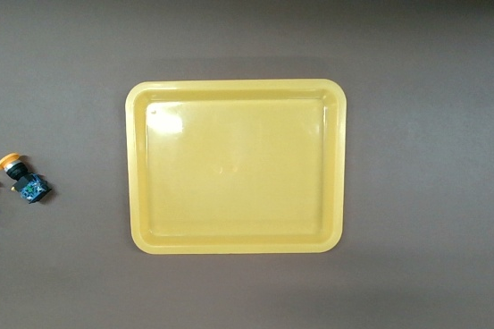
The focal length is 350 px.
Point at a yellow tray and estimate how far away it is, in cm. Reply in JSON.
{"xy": [235, 161], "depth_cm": 55.8}
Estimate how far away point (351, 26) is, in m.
0.528
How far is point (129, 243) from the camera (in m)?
0.579
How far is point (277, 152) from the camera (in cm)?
55.5
